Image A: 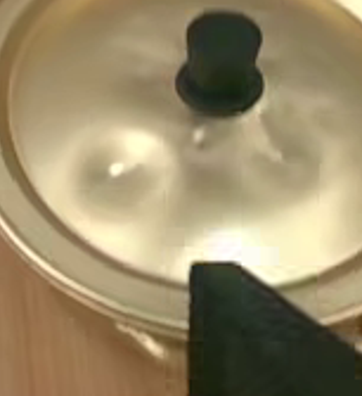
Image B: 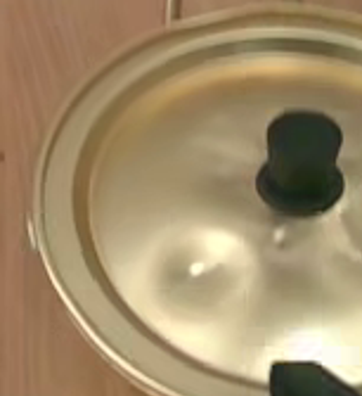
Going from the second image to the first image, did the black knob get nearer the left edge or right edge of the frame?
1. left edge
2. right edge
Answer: 1.
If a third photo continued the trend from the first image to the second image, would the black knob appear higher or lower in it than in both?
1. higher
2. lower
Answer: 2.
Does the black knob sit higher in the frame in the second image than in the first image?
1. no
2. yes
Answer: 1.
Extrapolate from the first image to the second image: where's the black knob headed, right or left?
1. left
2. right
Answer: 2.
